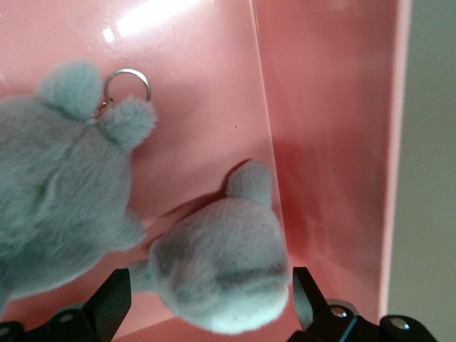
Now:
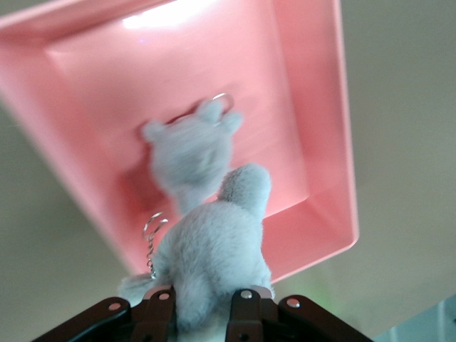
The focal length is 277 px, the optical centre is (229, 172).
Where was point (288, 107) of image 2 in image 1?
[260, 116]
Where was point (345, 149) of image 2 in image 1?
[377, 211]
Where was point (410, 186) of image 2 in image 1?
[442, 264]
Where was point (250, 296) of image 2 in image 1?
on the gripper
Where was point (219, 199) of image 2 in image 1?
moved
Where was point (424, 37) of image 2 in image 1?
out of view
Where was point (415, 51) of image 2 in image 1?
out of view
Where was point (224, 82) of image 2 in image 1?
[130, 47]
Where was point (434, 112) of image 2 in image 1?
out of view
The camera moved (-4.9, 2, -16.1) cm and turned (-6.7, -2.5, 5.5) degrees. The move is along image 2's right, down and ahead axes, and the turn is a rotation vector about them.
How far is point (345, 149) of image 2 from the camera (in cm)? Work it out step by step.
In image 1: (377, 211)
Lens distortion: small
With the camera's turn undone = (377, 211) rotated by (6.7, 2.5, -5.5) degrees = (393, 164)
Disparity in x = 393 - 345 = 48 px
Pixels from centre = 393 - 229 = 164 px
Depth = (focal length * move right - pixels from centre * move ahead) / disparity = (277 * (-4.9) - 164 * (-16.1)) / 48 = (-1357.3 - (-2640.4)) / 48 = 1283.1 / 48 = 26.7 cm
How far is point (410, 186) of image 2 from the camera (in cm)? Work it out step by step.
In image 1: (442, 264)
Lens distortion: small
With the camera's turn undone = (442, 264) rotated by (6.7, 2.5, -5.5) degrees = (462, 211)
Disparity in x = 462 - 410 = 52 px
Pixels from centre = 462 - 229 = 233 px
Depth = (focal length * move right - pixels from centre * move ahead) / disparity = (277 * (-4.9) - 233 * (-16.1)) / 52 = (-1357.3 - (-3751.3)) / 52 = 2394 / 52 = 46.0 cm
